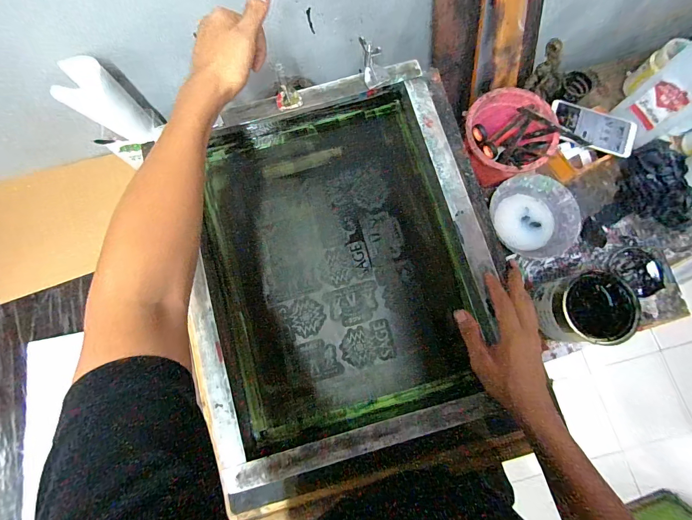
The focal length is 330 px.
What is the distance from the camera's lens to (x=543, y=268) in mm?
630

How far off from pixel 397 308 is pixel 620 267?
47.1 cm

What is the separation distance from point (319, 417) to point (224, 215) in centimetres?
32.8

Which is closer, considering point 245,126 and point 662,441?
point 245,126

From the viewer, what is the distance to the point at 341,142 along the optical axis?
532 mm

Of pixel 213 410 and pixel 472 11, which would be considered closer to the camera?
pixel 213 410

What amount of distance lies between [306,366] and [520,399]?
270 mm

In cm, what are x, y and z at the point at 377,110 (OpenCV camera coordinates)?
(5.1, -24.4, 54.0)

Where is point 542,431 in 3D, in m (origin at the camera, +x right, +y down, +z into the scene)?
(0.213, 0.185, 0.357)

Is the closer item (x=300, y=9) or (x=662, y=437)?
(x=300, y=9)

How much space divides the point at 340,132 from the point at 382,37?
0.226 metres

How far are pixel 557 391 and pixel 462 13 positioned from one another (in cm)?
144.0

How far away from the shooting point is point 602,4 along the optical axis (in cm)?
71.1

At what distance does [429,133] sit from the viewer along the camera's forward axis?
480 millimetres

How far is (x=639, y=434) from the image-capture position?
3.969ft

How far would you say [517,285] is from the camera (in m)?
0.409

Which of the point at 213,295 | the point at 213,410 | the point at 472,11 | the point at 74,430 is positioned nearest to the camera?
the point at 74,430

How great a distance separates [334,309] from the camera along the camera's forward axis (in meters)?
0.483

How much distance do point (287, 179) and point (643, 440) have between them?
157.0 cm

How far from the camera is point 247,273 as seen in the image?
496mm

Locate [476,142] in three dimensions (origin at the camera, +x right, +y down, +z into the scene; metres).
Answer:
(0.220, -0.198, 0.556)

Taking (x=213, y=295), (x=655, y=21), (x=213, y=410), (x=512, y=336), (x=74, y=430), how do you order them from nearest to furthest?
(x=74, y=430) → (x=512, y=336) → (x=213, y=410) → (x=213, y=295) → (x=655, y=21)

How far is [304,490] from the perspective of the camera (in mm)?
446
